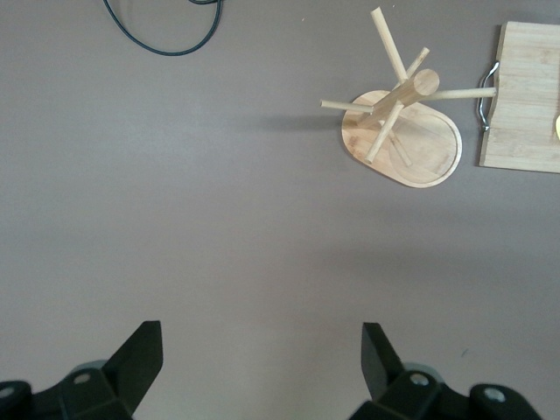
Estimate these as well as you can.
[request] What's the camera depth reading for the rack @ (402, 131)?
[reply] 59 cm
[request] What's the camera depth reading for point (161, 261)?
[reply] 64 cm
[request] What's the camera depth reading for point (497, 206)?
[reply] 62 cm
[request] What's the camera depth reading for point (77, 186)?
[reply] 62 cm
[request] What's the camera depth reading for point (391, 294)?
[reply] 64 cm
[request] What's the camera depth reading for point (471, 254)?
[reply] 63 cm
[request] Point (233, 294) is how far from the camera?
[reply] 65 cm
